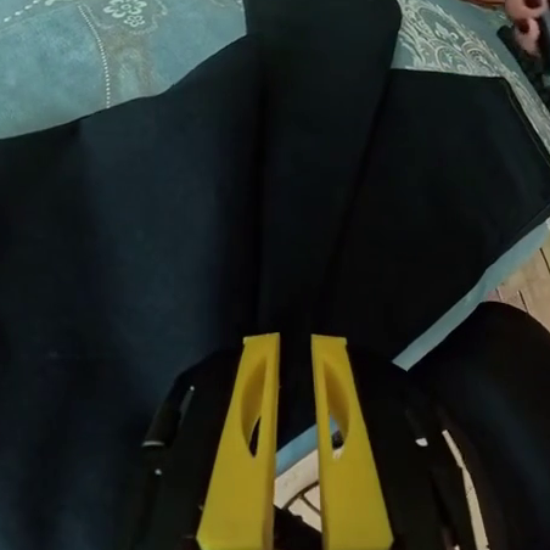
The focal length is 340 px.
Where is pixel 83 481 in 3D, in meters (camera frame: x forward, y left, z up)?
(0.205, 0.151, -0.148)

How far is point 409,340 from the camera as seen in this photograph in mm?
326

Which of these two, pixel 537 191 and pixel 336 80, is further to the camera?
pixel 537 191

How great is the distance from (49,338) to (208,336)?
126 mm

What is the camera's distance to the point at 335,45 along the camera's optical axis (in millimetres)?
414

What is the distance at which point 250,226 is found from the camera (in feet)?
0.924

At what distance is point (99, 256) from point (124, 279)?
0.030 meters

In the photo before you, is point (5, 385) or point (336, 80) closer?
point (5, 385)

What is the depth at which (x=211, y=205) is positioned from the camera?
27.4 cm

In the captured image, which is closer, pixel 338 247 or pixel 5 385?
pixel 5 385

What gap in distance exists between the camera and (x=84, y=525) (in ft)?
0.631

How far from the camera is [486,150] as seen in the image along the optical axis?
492 millimetres

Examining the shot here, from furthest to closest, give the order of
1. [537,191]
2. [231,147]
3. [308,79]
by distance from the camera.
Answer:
1. [537,191]
2. [308,79]
3. [231,147]

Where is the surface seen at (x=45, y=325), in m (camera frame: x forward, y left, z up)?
(0.231, 0.178, -0.030)

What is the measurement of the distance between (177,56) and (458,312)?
449 millimetres

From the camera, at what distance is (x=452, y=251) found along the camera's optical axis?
1.261ft

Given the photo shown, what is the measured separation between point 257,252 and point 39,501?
26.8 cm

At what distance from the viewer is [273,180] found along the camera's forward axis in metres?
0.307

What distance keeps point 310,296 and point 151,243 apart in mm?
140

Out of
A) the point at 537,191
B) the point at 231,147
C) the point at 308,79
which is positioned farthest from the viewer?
the point at 537,191

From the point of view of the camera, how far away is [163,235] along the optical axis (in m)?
0.267

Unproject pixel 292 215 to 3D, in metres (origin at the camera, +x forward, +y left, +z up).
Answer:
(0.309, -0.015, 0.053)

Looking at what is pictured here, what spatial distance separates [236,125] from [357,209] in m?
0.144
